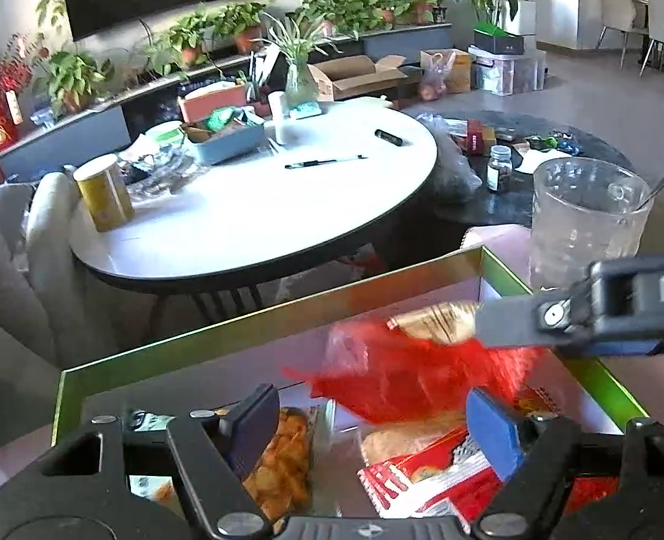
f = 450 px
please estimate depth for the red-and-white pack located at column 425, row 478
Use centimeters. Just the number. 17.0
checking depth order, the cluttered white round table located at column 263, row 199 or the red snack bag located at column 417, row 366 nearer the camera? red snack bag
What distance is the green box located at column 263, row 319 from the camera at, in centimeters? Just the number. 25.1
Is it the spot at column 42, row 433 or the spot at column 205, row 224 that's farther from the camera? spot at column 205, row 224
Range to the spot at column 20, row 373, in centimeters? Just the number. 40.9
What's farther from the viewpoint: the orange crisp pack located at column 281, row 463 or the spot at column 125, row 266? spot at column 125, row 266
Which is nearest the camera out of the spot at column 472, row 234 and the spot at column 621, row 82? spot at column 472, row 234
